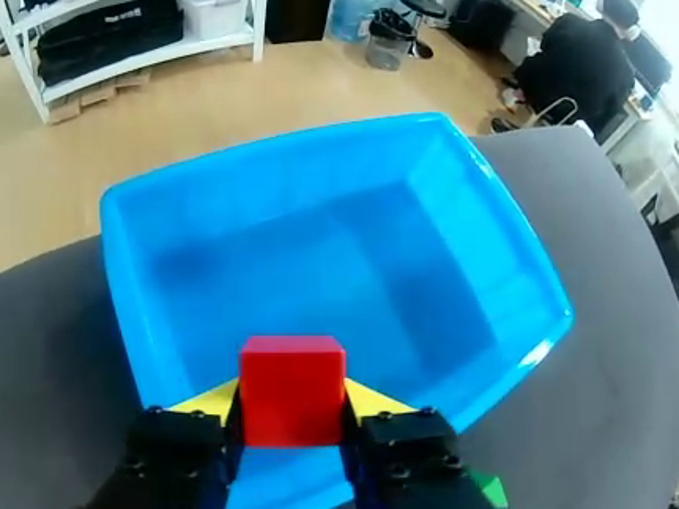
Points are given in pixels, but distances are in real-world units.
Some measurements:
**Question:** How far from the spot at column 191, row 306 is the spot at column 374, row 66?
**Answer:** 181.1 centimetres

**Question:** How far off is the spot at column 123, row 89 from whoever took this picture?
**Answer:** 116.5 centimetres

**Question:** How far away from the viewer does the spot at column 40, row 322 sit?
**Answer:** 15.2 centimetres

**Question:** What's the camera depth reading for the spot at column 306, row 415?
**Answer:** 9.5 centimetres

